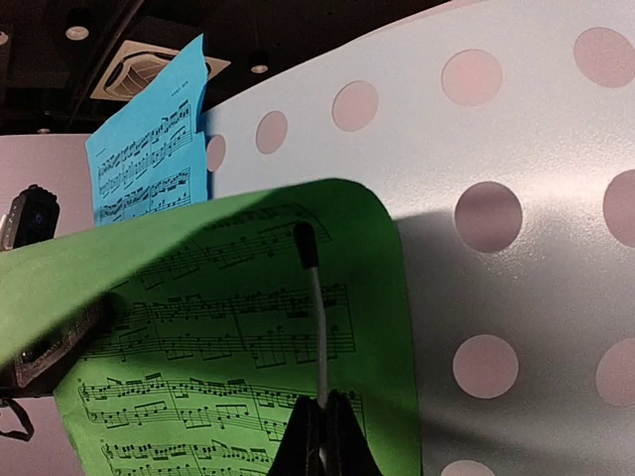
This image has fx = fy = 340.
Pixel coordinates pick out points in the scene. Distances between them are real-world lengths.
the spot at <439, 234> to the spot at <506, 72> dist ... 2 inches
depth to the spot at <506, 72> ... 3 inches
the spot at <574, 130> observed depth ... 3 inches
